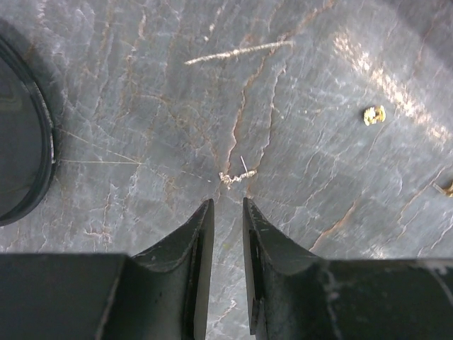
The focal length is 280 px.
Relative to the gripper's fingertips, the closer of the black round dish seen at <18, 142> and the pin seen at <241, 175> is the pin.
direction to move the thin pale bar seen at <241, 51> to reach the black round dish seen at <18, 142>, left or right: left
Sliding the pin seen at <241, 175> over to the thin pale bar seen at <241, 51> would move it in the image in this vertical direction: up.
